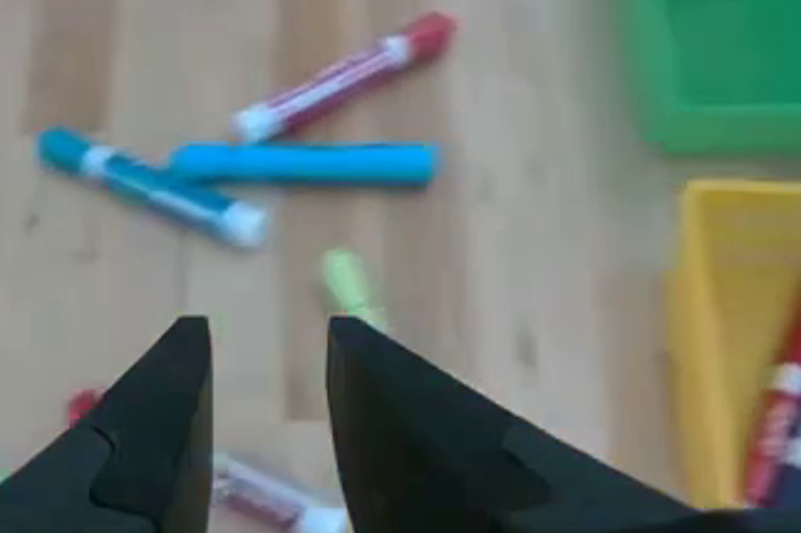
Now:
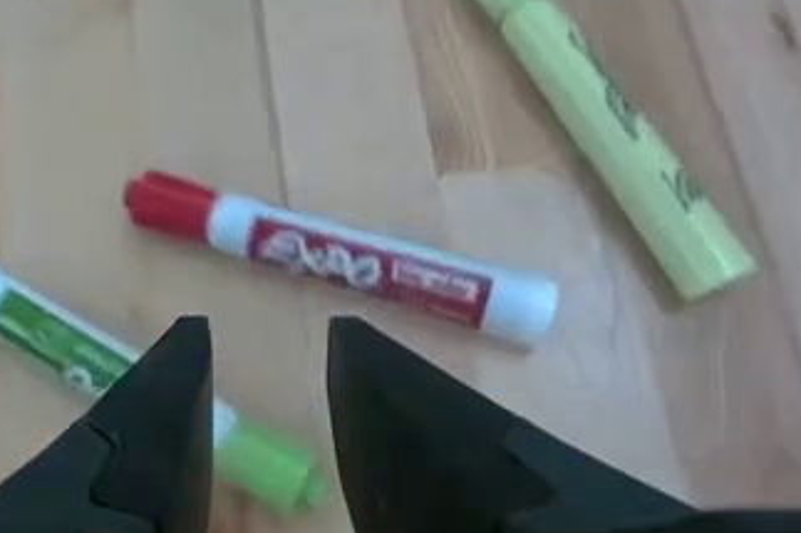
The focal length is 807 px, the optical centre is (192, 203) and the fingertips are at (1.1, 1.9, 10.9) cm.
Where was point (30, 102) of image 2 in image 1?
[14, 319]
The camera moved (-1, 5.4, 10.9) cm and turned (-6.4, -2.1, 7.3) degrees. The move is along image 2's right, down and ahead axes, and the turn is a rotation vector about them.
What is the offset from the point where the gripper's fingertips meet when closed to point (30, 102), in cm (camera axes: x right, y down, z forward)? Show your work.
In image 1: (14, 319)
Lens distortion: small
Corrected for the turn = (14, 319) rotated by (6.4, 2.1, -7.3) degrees = (57, 247)
Disparity in y = 247 − 102 = 145 px
Pixels from centre = 247 − 203 = 44 px
Depth = (focal length × move down − pixels from centre × move ahead) / disparity = (807 × 5.4 − 44 × 10.9) / 145 = (4357.8 − 479.6) / 145 = 3878.2 / 145 = 26.7 cm
Right of the camera = (x − centre x) × depth / focal length = (30 − 192) × 26.7 / 807 = -5.4 cm
Down from the camera = (y − centre y) × depth / focal length = (102 − 203) × 26.7 / 807 = -3.3 cm
Offset = (right, down, depth) − fingertips = (-5.4, -3.3, 26.7) − (1.1, 1.9, 10.9) = (-6.5, -5.2, 15.8) cm
Between the fingers? no
